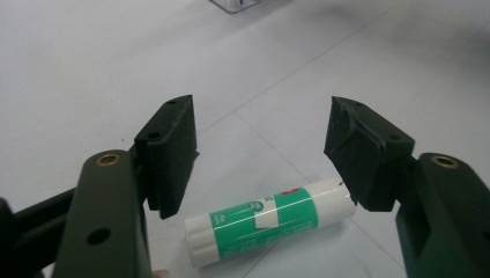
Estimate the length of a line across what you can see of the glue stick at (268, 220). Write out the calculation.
Actual size ≈ 2.3 cm
Edge pixels: (262, 199), (275, 241)
Size in pixels = √((275 - 262)² + (241 - 199)²) = 44 px
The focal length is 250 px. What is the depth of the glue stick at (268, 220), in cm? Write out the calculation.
Depth = focal length × actual size / size in pixels = 250 × 2.3 / 44 = 13.1 cm
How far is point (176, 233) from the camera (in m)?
0.151
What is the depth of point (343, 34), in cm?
27.2
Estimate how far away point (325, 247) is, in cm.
15.1
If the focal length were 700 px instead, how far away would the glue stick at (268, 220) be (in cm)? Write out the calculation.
Depth = focal length × actual size / size in pixels = 700 × 2.3 / 44 = 36.6 cm
